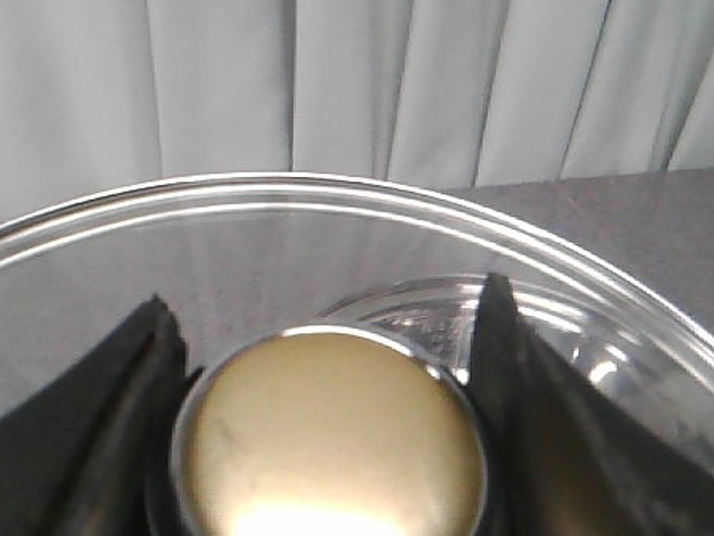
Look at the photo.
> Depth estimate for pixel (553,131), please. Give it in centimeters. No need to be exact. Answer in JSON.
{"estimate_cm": 76}
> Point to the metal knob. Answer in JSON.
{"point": [329, 463]}
